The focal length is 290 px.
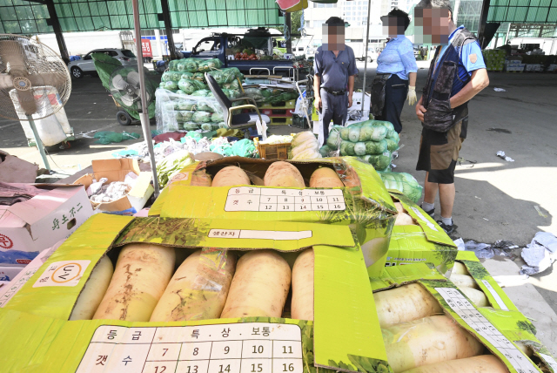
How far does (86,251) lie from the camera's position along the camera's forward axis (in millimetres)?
1036

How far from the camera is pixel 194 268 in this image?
1.06 m

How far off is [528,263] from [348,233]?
2542 millimetres

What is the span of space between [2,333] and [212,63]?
6.91 metres

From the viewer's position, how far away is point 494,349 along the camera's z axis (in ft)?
2.98

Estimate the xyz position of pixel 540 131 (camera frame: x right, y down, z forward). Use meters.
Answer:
(5.84, -1.23, 6.54)

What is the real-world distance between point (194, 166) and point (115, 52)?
1702 centimetres

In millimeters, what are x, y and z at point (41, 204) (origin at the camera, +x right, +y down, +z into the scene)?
(-1355, 102, 1672)

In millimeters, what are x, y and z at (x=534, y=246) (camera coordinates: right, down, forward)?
(2455, 571, 2803)

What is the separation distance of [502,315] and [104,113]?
10.4 meters

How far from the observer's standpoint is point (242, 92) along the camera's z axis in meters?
6.81

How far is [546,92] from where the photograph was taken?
10.8 meters

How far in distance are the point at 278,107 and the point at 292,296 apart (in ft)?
22.3

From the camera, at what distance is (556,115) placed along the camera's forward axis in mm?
7809

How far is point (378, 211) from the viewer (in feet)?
4.10

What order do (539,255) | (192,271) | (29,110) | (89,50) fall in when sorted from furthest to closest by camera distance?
(89,50) → (29,110) → (539,255) → (192,271)

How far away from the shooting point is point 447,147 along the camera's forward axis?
2799mm

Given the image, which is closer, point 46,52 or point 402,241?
point 402,241

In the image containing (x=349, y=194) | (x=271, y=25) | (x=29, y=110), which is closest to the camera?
(x=349, y=194)

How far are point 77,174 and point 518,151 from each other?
7213 millimetres

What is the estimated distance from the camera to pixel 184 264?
3.64 feet

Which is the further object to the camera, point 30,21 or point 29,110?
point 30,21

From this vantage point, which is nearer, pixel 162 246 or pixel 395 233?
pixel 162 246
